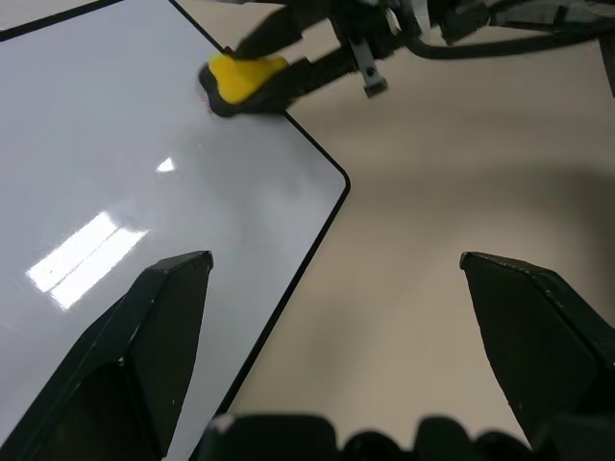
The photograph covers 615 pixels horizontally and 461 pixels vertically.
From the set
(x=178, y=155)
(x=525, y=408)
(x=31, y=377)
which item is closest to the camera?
(x=525, y=408)

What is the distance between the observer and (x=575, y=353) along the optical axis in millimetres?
63

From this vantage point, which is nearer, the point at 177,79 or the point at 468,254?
the point at 468,254

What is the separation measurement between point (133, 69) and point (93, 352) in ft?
0.659

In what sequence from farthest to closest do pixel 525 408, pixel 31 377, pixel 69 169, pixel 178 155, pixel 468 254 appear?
pixel 178 155, pixel 69 169, pixel 31 377, pixel 468 254, pixel 525 408

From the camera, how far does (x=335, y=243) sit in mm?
259

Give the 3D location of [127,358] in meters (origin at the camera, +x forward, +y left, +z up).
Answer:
(0.059, 0.028, -0.020)

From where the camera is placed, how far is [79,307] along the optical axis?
6.20 inches

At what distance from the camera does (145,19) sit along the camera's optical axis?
23.1cm

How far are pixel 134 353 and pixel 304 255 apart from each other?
18.1 centimetres

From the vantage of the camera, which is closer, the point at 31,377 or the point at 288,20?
the point at 31,377

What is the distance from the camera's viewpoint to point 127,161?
19.1 cm

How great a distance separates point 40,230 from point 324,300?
5.77 inches

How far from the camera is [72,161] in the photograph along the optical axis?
176mm

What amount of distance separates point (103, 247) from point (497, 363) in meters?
0.161

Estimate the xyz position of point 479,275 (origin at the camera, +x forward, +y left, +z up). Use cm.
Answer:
(9.7, -4.4, -1.1)

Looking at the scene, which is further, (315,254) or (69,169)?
(315,254)

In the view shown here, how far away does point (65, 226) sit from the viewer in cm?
16.5

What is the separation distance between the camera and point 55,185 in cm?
16.8

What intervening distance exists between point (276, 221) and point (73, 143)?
0.113 m

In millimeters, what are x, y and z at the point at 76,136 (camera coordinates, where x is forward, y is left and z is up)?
(181, 111, 46)

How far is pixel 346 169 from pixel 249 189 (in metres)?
0.110

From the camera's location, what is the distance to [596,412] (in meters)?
0.061
